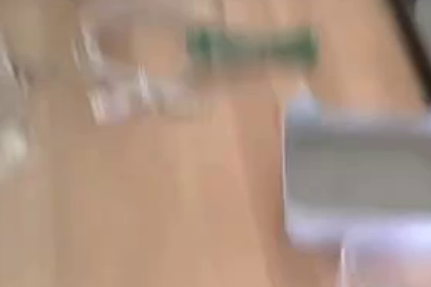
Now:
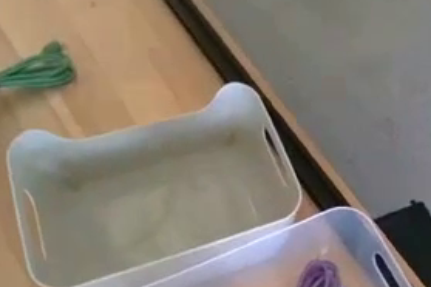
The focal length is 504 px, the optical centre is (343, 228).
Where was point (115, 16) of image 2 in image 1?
[356, 24]
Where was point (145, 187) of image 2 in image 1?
[352, 163]
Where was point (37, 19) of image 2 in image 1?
[299, 9]
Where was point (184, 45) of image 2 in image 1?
[403, 63]
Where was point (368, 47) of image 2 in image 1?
out of view
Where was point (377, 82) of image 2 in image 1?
out of view
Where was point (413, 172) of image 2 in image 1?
out of view
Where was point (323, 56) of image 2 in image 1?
out of view
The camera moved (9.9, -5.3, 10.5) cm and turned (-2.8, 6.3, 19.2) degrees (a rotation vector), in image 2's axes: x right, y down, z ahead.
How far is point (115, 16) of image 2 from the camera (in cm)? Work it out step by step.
Match in image 1: (356, 24)
Lens distortion: small
Corrected for the turn = (356, 24) rotated by (2.8, -6.3, -19.2) degrees = (227, 10)
Shift in x = 227 - 115 = 112 px
Pixels from centre = 227 - 343 = -116 px
Depth = (focal length * move right - pixels from centre * move ahead) / shift = (504 * 9.9 - (-116) * 10.5) / 112 = (4989.6 - (-1218)) / 112 = 6207.6 / 112 = 55.4 cm
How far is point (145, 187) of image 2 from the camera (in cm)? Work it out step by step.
Match in image 1: (352, 163)
Lens distortion: small
Corrected for the turn = (352, 163) rotated by (2.8, -6.3, -19.2) degrees = (271, 148)
Shift in x = 271 - 145 = 126 px
Pixels from centre = 271 - 343 = -72 px
Depth = (focal length * move right - pixels from centre * move ahead) / shift = (504 * 9.9 - (-72) * 10.5) / 126 = (4989.6 - (-756)) / 126 = 5745.6 / 126 = 45.6 cm
